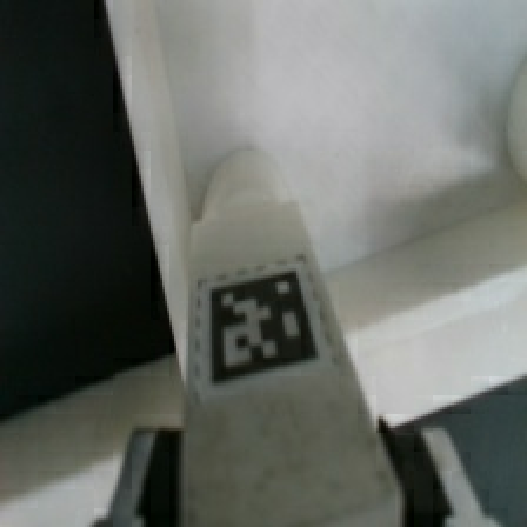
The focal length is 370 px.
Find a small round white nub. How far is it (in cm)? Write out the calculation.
Location: (248, 177)
Edges: (211, 187), (277, 172)
Size in the image = √((277 − 211)² + (187 − 172)²) = 68 px
Physical size ≈ 2.3 cm
Distance = focal length × physical size ÷ size in the image = 370 × 2.3 ÷ 68 = 12.5 cm
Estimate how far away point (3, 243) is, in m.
0.136
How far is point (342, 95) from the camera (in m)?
0.131
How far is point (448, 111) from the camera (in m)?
0.135
